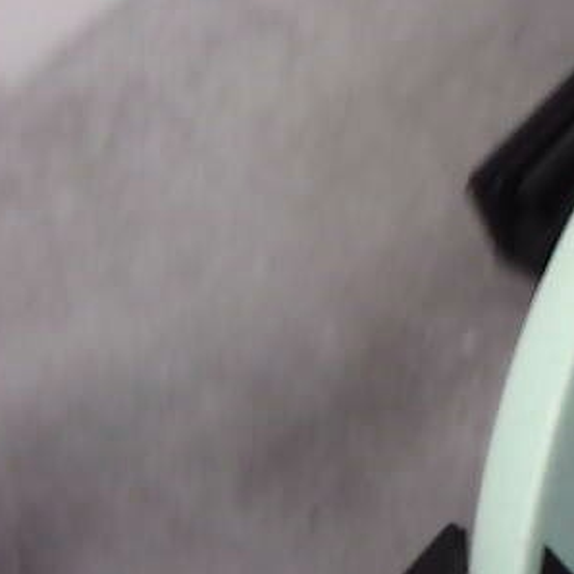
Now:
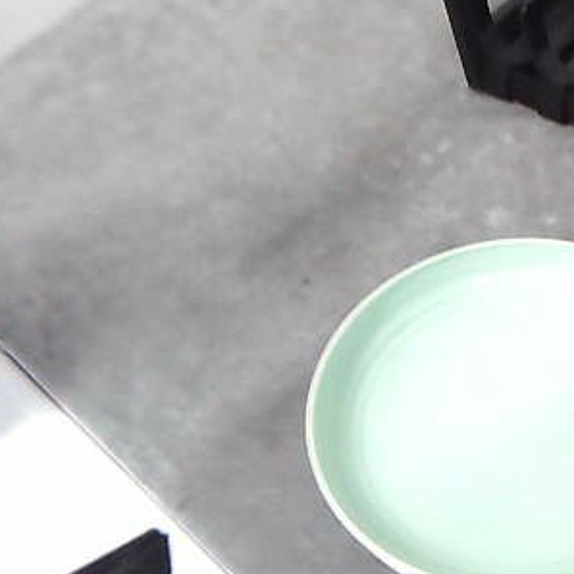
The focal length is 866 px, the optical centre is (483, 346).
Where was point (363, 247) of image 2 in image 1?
[375, 478]
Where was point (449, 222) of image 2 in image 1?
[474, 455]
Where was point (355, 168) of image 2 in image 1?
[364, 359]
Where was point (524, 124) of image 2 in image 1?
hidden
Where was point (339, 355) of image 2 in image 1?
out of view
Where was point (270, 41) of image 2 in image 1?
[261, 153]
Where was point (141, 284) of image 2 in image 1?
[126, 498]
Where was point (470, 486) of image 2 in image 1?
out of view
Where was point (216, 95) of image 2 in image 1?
[201, 226]
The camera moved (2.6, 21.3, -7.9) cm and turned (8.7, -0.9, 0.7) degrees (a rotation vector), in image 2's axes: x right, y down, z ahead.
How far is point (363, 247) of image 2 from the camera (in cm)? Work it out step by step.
Same point in image 1: (375, 478)
Lens distortion: small
Corrected for the turn = (375, 478) rotated by (-8.7, 0.9, -0.7) degrees = (388, 618)
Disparity in y = 618 − 247 = 371 px
Pixels from centre = 618 − 346 = 272 px
Depth = (focal length × move down − pixels from centre × move ahead) / disparity = (866 × 21.3 − 272 × (-7.9)) / 371 = (18445.8 − (-2148.8)) / 371 = 20594.6 / 371 = 55.5 cm
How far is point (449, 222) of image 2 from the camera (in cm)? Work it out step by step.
Same point in image 1: (474, 455)
Lens distortion: small
Corrected for the turn = (474, 455) rotated by (-8.7, 0.9, -0.7) degrees = (490, 592)
Disparity in y = 592 − 222 = 370 px
Pixels from centre = 592 − 346 = 246 px
Depth = (focal length × move down − pixels from centre × move ahead) / disparity = (866 × 21.3 − 246 × (-7.9)) / 370 = (18445.8 − (-1943.4)) / 370 = 20389.2 / 370 = 55.1 cm
